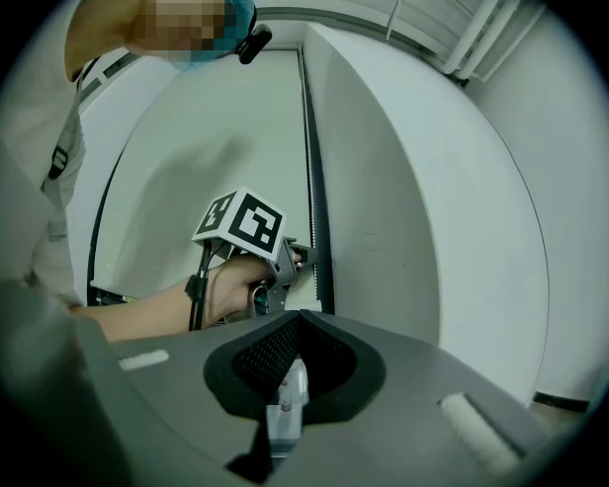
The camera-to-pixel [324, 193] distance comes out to 0.324 metres.
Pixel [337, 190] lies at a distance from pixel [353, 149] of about 0.083 metres.
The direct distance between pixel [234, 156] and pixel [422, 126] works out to 0.357 metres.
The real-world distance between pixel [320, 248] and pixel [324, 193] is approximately 0.128 metres.
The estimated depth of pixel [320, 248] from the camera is 0.295 metres.
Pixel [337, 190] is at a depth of 0.254 metres.
